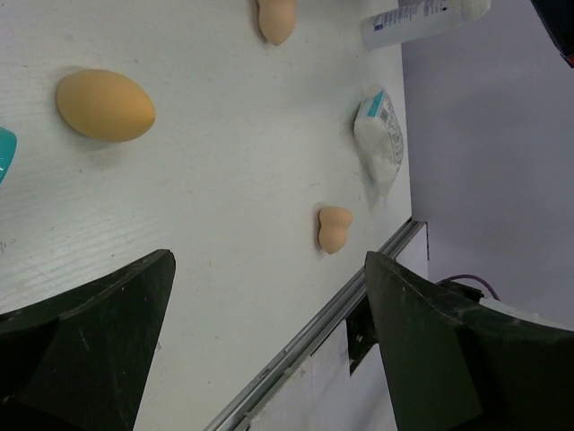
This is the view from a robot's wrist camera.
Is the white tube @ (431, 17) to be moved right or left in the image to line up with the gripper, which stays still?
left
Will a move to the left bring the gripper farther from the tan egg-shaped sponge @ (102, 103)? (yes/no)
no
To reach where the white tube sits, must the tan egg-shaped sponge move closer to the camera or farther from the camera?
farther
